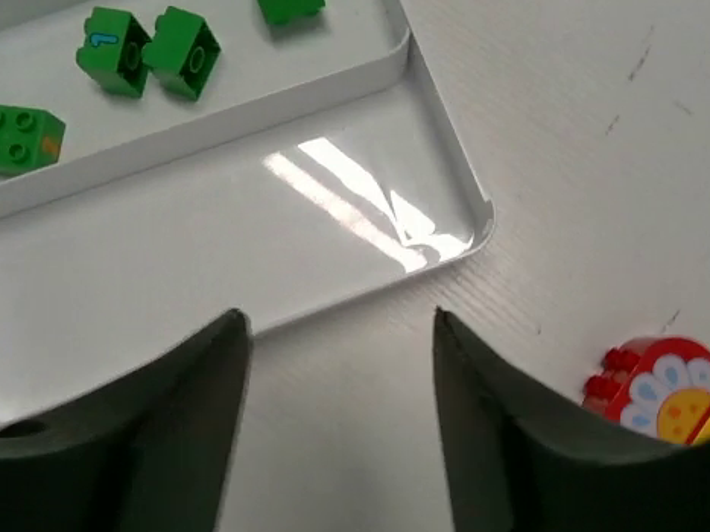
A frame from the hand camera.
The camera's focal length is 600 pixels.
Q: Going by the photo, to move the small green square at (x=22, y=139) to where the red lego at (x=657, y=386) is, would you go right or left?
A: Right
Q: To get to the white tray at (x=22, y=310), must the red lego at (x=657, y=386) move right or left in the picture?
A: Left
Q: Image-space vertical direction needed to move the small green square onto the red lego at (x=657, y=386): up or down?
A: Down
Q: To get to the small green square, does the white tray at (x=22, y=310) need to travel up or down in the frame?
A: Up
